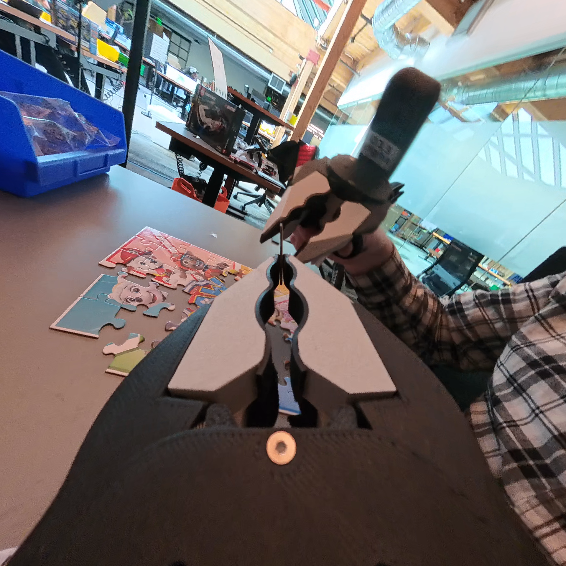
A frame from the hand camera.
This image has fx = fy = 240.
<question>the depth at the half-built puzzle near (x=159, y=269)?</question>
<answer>0.291 m.</answer>
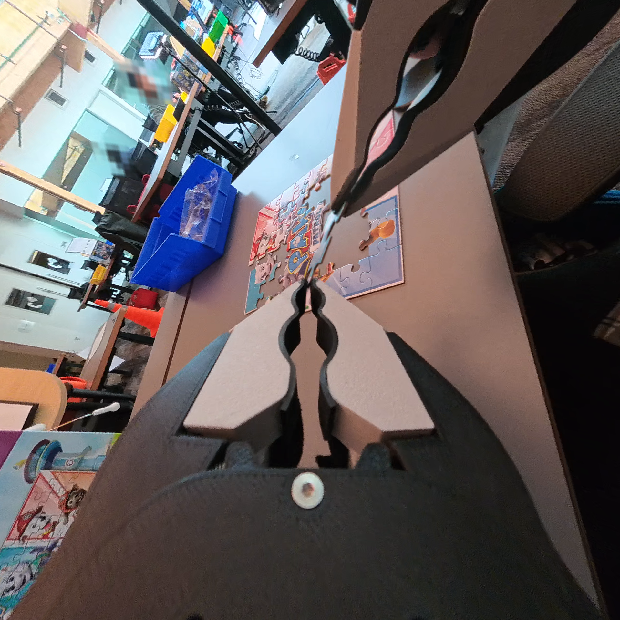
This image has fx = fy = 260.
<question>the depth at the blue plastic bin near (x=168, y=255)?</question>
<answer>0.527 m.</answer>
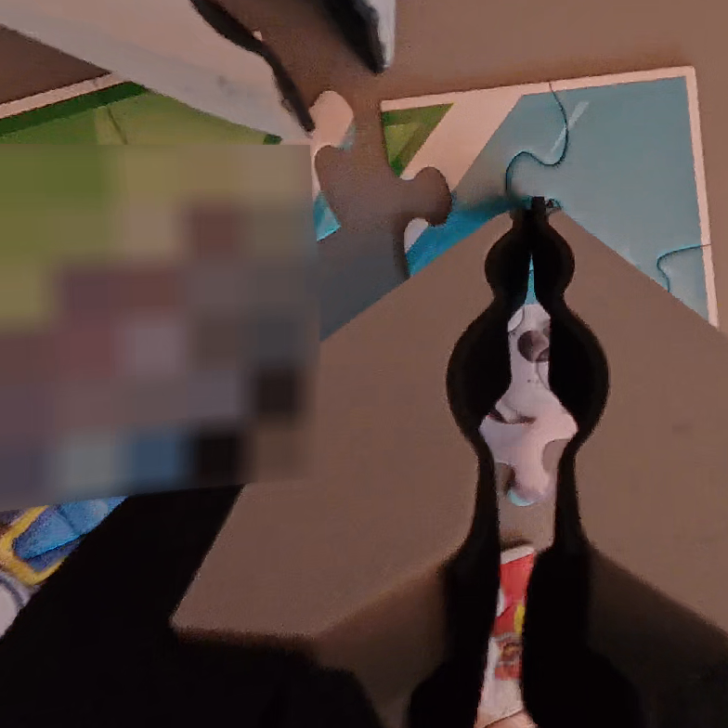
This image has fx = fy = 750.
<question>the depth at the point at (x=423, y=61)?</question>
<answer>0.143 m.</answer>
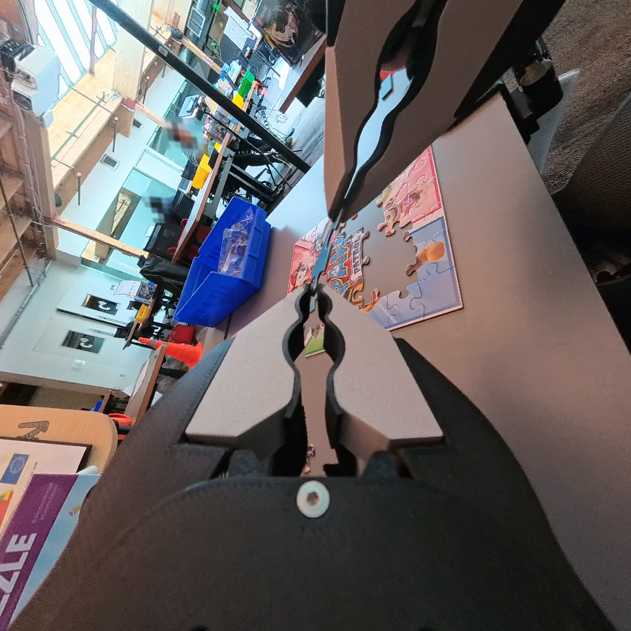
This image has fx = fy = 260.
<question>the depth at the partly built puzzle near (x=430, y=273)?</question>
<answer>0.233 m.</answer>
